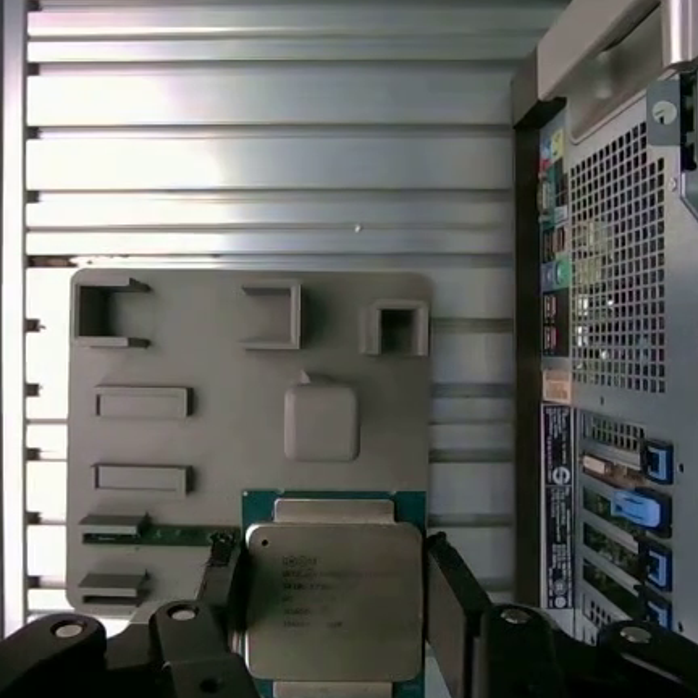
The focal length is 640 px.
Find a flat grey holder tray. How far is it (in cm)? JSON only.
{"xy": [185, 435], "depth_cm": 38.5}
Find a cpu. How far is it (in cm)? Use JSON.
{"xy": [333, 600], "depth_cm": 15.1}
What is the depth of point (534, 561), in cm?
37.2
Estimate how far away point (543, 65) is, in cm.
32.4
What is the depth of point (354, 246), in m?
0.391
